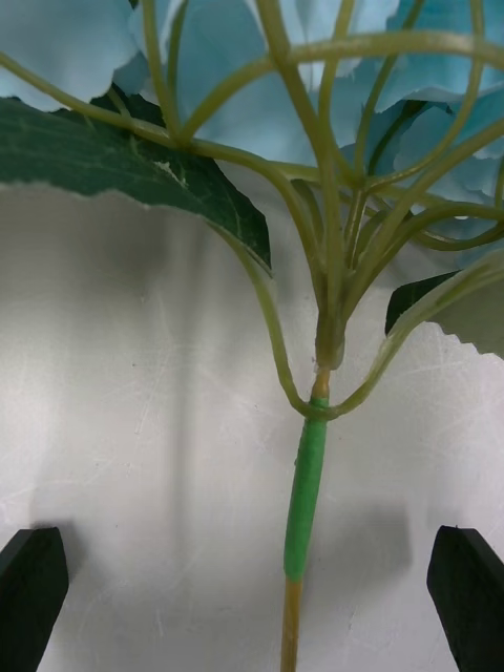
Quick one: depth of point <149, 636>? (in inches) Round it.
4 inches
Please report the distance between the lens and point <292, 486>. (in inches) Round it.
4 inches
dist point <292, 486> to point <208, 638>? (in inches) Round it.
2 inches
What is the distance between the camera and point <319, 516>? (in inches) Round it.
4 inches
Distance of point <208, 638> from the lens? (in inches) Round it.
4 inches
